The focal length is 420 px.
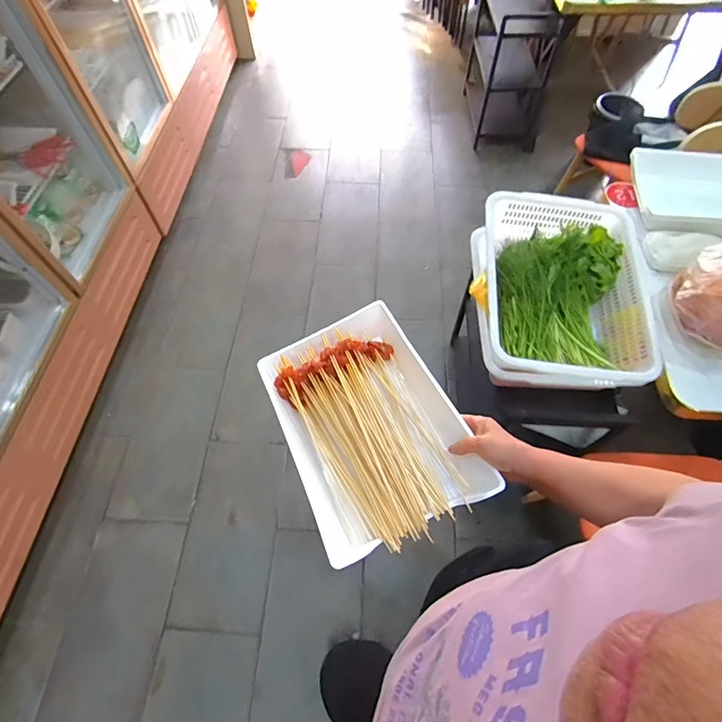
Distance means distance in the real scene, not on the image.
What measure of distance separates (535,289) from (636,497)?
0.601m

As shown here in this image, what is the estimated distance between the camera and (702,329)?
80.4cm

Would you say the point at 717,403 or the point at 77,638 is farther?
the point at 77,638

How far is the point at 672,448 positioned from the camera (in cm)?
128.9

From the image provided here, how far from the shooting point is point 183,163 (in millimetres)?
1915

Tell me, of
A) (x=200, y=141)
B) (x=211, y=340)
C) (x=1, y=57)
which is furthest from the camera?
(x=200, y=141)

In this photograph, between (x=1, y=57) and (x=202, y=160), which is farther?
(x=202, y=160)

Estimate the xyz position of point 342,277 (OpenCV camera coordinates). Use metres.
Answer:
(-0.081, -0.374, 1.862)

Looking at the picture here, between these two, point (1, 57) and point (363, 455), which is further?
point (1, 57)

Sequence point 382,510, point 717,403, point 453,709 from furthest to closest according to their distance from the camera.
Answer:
point 717,403 > point 382,510 > point 453,709

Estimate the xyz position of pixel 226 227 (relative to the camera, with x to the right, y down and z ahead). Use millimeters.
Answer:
(-632, -629, 1960)

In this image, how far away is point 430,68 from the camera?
2.260 m

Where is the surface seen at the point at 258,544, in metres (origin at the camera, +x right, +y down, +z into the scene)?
(-0.328, 0.587, 1.330)

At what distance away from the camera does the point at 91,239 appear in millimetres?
1465

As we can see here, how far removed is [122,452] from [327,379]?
3.714ft

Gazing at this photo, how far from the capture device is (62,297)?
1.318 metres

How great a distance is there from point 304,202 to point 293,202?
0.054 meters

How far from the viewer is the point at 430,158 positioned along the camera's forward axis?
205.3 centimetres

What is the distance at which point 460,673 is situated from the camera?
29.6cm

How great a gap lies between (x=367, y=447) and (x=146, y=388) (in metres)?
1.247

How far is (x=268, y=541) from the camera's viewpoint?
133.8 cm

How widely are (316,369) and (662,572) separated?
1.754ft

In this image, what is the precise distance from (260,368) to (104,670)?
3.613 feet
